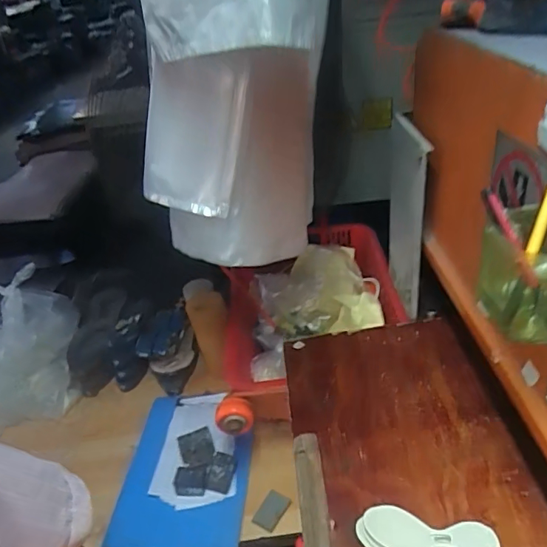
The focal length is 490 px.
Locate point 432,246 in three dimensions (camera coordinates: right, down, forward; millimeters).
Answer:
(246, -42, 754)

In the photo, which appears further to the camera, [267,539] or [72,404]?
[72,404]

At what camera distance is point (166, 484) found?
2.798ft

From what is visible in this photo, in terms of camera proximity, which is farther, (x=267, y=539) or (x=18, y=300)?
(x=18, y=300)

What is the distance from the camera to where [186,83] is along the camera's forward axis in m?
0.55

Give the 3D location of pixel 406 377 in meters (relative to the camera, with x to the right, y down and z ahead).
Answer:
(0.201, 0.157, 0.735)

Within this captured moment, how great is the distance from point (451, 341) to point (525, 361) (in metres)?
0.27

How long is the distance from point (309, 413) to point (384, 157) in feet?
2.65

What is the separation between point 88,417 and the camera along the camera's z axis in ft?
3.43

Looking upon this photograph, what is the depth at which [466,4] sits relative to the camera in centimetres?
62.4

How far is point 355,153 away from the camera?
1300 mm

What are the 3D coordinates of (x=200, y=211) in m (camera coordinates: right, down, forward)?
(-0.090, -0.076, 0.599)

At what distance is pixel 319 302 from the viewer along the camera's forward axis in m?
1.09

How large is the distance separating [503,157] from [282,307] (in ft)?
2.12

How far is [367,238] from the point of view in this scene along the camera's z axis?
118.7cm

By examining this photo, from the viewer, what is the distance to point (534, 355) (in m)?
0.53

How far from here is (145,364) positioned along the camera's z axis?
104.9cm

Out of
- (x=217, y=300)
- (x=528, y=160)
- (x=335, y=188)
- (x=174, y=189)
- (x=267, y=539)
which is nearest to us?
(x=528, y=160)

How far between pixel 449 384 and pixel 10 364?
0.91 m

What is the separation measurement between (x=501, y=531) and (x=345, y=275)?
26.28 inches

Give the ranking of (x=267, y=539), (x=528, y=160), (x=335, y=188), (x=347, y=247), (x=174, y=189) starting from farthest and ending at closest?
(x=335, y=188), (x=347, y=247), (x=267, y=539), (x=174, y=189), (x=528, y=160)

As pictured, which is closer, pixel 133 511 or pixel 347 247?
pixel 133 511

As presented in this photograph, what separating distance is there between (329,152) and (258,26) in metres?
0.97
